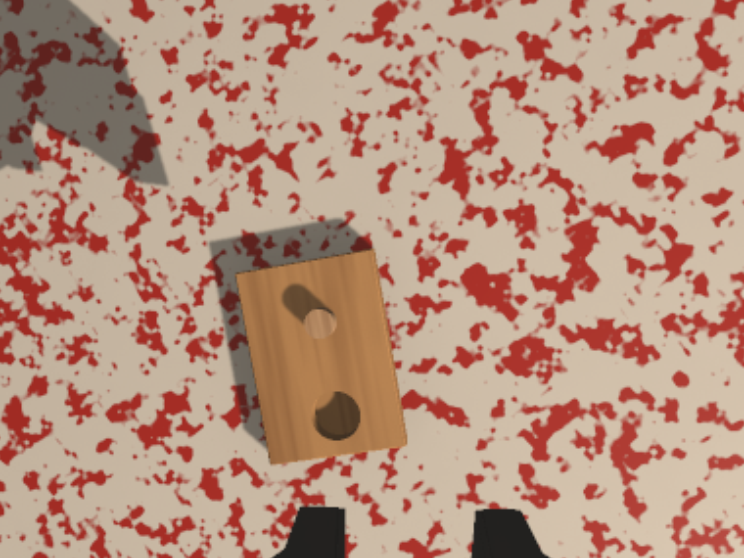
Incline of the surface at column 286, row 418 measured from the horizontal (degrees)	0
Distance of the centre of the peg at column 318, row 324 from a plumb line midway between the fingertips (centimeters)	5.4
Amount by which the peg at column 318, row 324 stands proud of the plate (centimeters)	0.7
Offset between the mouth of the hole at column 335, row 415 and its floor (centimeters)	0.8
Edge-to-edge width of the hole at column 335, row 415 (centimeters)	1.7
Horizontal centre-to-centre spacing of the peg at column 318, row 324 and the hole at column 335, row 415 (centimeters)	3.2
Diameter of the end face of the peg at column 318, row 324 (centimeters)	1.0
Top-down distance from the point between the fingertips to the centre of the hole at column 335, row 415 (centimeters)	3.1
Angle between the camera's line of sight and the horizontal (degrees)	84
